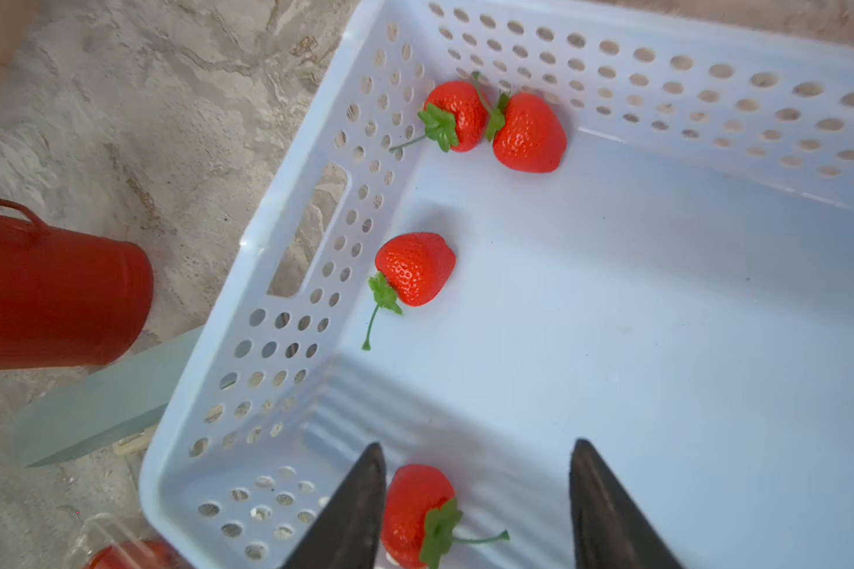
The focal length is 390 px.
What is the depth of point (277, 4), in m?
0.343
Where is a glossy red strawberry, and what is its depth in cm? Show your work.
Pixel: (529, 144)
Edge pixels: (504, 125), (566, 147)
Apparent span = √((566 − 504)² + (147 − 125)²) = 66 px
True span ≈ 3.8 cm
Depth = focal length × true span ÷ apparent span = 390 × 3.8 ÷ 66 = 22.5 cm
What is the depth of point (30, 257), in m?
0.235
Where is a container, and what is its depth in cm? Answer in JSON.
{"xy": [49, 292], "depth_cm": 24.0}
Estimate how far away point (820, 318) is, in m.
0.184
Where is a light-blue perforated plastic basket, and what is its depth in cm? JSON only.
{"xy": [800, 362], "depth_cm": 18.2}
